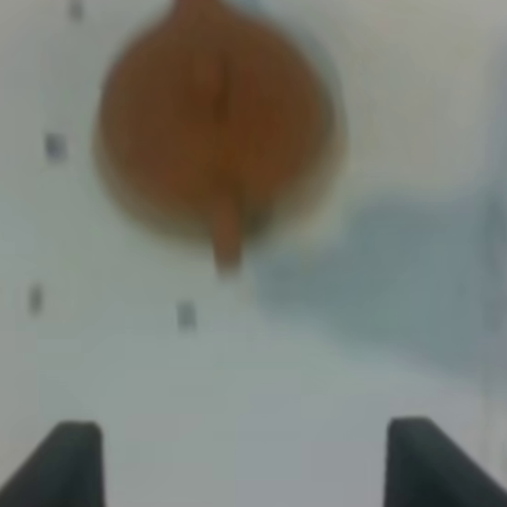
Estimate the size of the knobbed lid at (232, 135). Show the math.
Real size ≈ 8.5 cm
Edge pixels: (130, 46), (292, 186)
Apparent size = √((292 - 130)² + (186 - 46)²) = 214 px
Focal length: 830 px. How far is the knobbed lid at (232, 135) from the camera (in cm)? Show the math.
Depth = focal length · real size / apparent size = 830 · 8.5 / 214 = 33.0 cm
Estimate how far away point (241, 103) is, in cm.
31.3
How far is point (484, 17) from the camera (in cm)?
38.6
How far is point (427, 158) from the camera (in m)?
0.372
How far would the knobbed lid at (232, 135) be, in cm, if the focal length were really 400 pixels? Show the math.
Depth = focal length · real size / apparent size = 400 · 8.5 / 214 = 15.9 cm
